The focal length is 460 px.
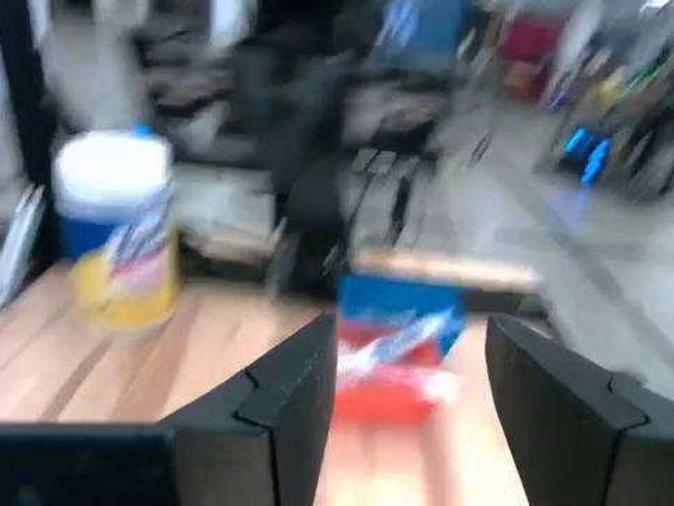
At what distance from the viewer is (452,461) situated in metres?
0.447

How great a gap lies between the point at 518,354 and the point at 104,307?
53.3cm

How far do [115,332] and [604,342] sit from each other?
223.1 centimetres

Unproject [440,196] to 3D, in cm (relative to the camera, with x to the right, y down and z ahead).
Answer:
(80.8, -44.3, 351.7)

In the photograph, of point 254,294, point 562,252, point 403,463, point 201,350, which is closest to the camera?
point 403,463

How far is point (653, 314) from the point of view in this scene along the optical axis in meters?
2.384

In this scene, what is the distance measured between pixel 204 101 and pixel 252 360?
0.348 m

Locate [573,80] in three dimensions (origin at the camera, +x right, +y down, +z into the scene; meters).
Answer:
(2.525, -1.837, 4.685)

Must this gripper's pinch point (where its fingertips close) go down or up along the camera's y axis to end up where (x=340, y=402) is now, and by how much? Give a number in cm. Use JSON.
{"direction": "down", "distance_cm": 13.1}

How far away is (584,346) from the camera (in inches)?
81.13

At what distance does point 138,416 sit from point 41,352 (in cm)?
15.0

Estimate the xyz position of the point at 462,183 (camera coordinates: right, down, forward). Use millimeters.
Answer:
(1067, -589, 3805)

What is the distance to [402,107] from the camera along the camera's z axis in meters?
0.268

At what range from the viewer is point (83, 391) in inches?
18.78

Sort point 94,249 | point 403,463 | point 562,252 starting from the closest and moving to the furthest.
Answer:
point 403,463 < point 94,249 < point 562,252

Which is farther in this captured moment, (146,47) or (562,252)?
(562,252)

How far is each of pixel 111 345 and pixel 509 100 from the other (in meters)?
5.234

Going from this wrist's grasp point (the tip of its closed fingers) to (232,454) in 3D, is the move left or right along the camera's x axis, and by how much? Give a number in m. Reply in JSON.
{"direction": "left", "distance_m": 0.029}

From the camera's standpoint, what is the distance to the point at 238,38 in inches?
9.48

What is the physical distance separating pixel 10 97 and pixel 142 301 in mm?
282

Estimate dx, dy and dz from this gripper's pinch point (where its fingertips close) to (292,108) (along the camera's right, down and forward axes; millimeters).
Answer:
(-40, -91, 125)

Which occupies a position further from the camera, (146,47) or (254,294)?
(254,294)

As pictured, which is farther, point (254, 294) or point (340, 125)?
point (254, 294)

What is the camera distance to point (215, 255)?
0.700 metres

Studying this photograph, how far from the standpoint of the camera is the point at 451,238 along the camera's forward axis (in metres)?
2.897

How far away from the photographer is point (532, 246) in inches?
116.14

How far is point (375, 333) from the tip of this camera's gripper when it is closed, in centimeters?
42.6
